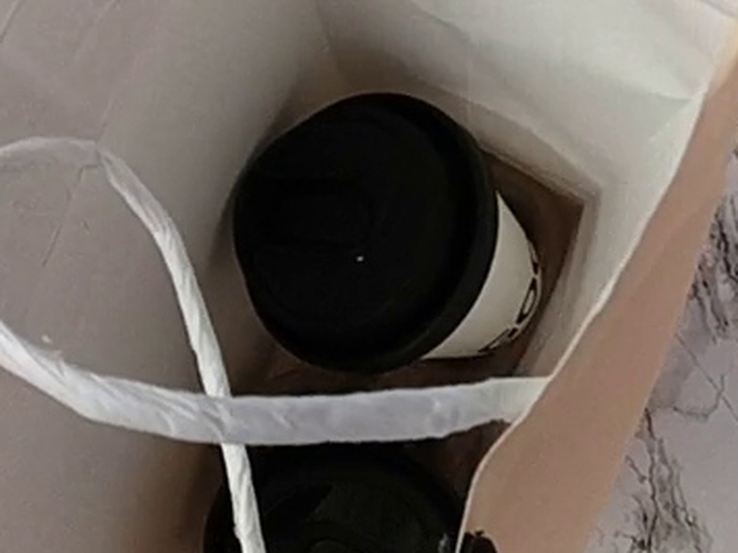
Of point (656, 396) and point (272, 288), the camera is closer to point (272, 288).
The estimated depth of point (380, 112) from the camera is twenty-two centimetres.
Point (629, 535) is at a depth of thirty-two centimetres.
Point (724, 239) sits thirty-two centimetres from the camera.
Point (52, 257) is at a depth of eighteen centimetres.
